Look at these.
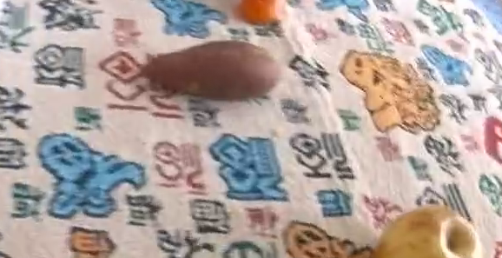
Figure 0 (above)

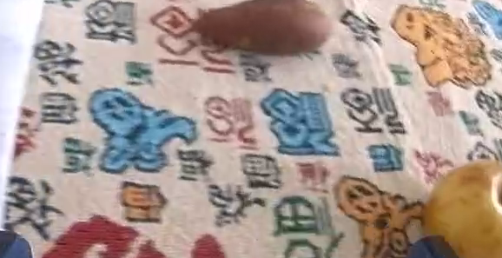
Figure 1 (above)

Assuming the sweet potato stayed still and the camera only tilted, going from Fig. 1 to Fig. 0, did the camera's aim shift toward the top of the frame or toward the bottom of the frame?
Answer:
toward the top of the frame
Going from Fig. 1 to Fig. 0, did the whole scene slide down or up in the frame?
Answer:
down
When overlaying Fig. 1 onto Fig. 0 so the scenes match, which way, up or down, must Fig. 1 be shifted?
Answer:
down
